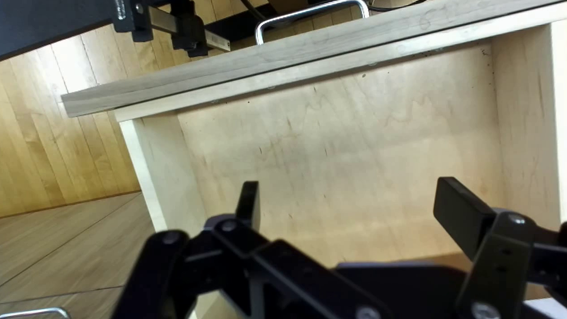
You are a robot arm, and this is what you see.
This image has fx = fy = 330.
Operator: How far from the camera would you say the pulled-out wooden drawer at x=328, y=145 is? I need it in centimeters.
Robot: I'd say 36.5 centimeters.
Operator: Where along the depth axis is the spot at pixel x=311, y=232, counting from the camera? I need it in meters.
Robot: It's 0.394 meters away.
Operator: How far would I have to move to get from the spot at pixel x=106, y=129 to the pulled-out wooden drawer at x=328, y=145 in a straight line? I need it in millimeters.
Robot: Looks like 1050 millimeters.
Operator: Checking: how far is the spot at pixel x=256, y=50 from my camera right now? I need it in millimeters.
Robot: 243 millimeters, roughly.
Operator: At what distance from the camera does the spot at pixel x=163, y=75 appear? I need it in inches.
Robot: It's roughly 10.1 inches from the lens.
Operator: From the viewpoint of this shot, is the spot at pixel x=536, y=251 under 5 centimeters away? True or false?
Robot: False.
